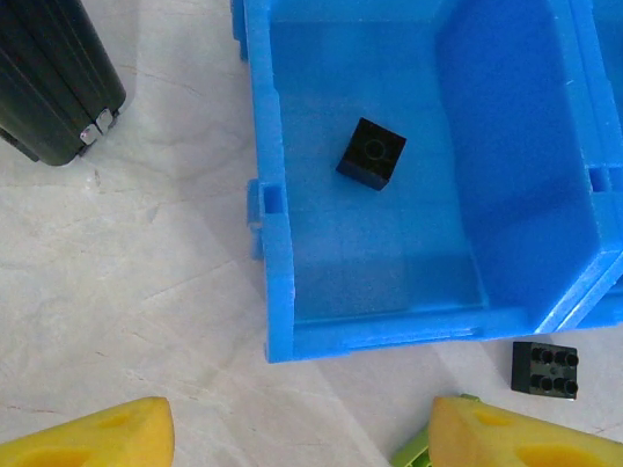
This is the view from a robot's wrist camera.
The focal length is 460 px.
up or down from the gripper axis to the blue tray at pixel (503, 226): Down
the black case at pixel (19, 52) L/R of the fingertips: Left
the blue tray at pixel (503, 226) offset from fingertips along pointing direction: 17.0 cm
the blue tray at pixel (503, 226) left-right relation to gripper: Right
